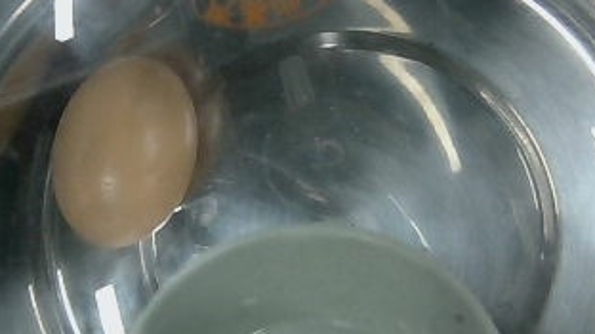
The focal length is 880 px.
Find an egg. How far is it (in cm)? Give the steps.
Pixel: (121, 126)
Opposite edges: (124, 58), (124, 245)
Size in the image = 245 − 58 = 187 px
Physical size ≈ 5.1 cm
Depth = focal length × physical size / size in the image = 880 × 5.1 / 187 = 24.0 cm
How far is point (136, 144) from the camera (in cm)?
22.6
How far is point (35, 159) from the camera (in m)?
0.23
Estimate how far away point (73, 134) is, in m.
0.22
